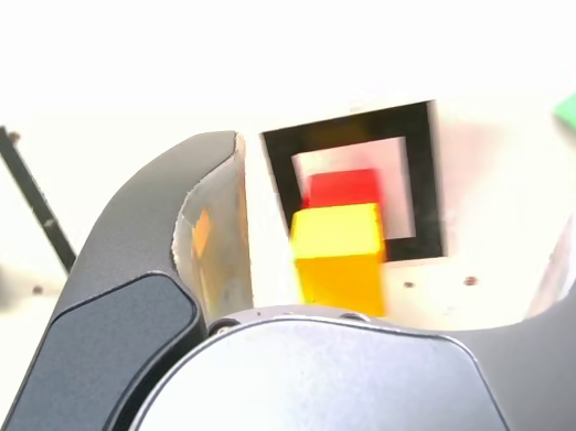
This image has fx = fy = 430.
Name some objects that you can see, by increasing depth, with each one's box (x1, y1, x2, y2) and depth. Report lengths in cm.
yellow cube: [291, 204, 385, 316], 19.6 cm
red cube: [302, 169, 382, 208], 24.5 cm

